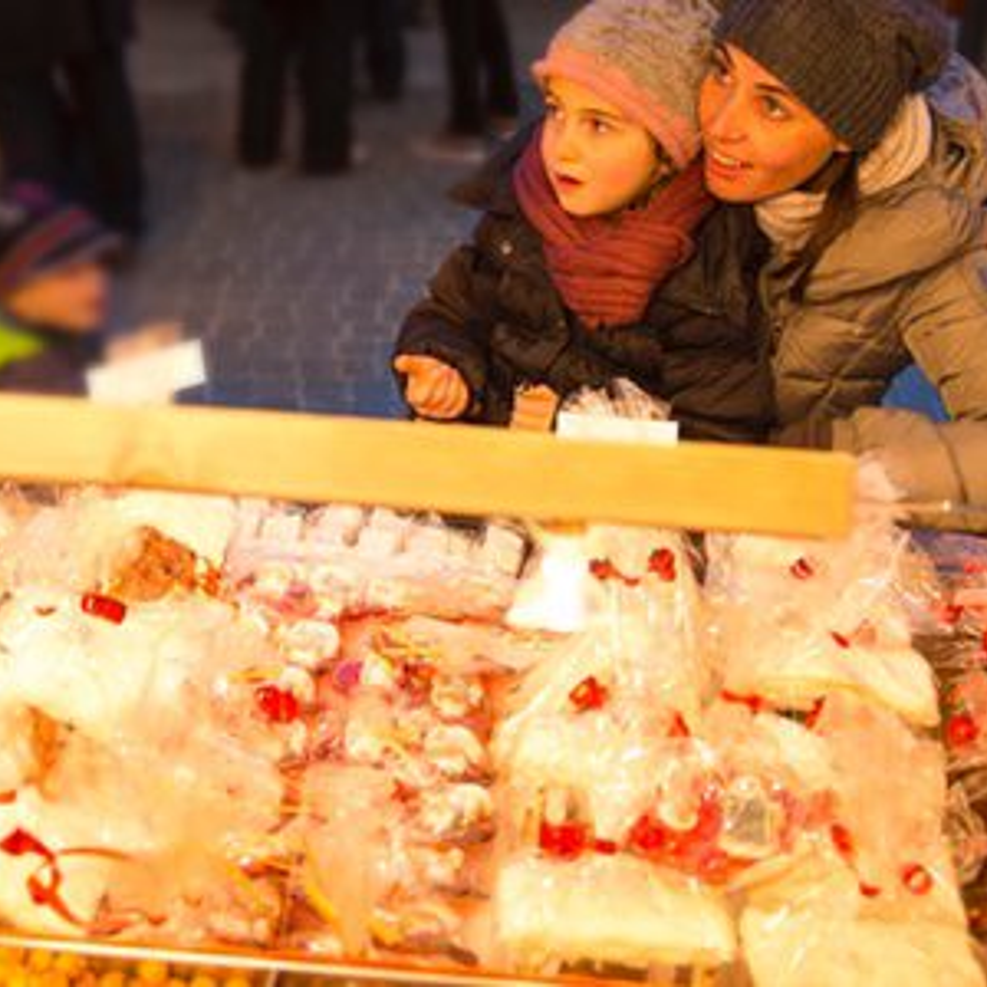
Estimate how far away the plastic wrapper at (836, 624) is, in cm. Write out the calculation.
Edges: (705, 620), (926, 620)
True span ≈ 28.6 cm
Span in the image = 926 - 705 = 221 px
Focal length ≈ 1770 px
Distance from the camera = focal length × true span / span in the image = 1770 × 28.6 / 221 = 229.1 cm
